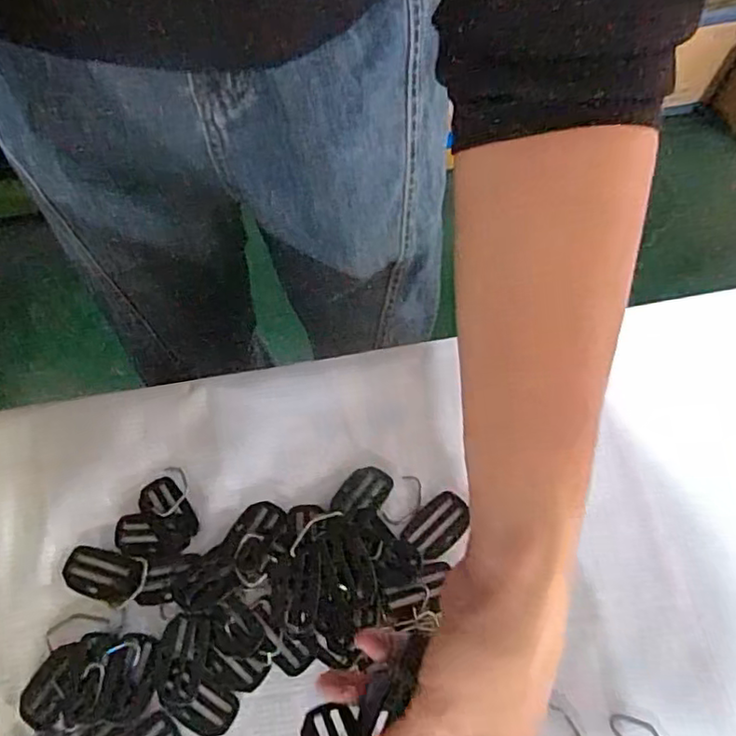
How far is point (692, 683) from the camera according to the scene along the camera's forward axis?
0.35 metres

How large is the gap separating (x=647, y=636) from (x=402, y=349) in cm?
22.8

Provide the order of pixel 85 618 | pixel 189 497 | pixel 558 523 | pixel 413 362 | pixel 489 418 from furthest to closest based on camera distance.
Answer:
pixel 413 362
pixel 189 497
pixel 85 618
pixel 489 418
pixel 558 523

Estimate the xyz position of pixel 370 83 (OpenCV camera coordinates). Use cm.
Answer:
(0.0, -17.5, 39.7)

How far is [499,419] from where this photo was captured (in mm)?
256

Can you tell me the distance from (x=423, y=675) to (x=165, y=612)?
17.2 cm

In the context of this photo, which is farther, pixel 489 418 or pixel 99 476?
pixel 99 476

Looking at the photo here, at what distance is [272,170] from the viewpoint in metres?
0.43

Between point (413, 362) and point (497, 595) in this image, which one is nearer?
point (497, 595)

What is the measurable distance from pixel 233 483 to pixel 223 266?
0.21 metres

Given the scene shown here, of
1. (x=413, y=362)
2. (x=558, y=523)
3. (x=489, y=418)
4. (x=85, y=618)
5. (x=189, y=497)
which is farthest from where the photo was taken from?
(x=413, y=362)

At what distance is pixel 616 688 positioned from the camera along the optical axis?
0.34 meters

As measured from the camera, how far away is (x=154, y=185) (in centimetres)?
44.3

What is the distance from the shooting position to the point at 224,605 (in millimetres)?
346

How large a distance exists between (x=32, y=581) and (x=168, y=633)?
90 mm

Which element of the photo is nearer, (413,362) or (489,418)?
(489,418)

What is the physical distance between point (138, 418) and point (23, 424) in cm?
7.5

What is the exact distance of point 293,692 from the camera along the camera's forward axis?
32.9cm

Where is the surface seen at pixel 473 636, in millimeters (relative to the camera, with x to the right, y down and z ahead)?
(40, 103, 236)

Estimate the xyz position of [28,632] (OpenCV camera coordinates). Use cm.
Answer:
(-19.5, 15.1, 33.2)

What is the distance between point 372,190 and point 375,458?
7.46 inches

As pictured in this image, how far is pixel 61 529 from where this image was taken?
0.36 m

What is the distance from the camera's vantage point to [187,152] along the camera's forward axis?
1.368ft
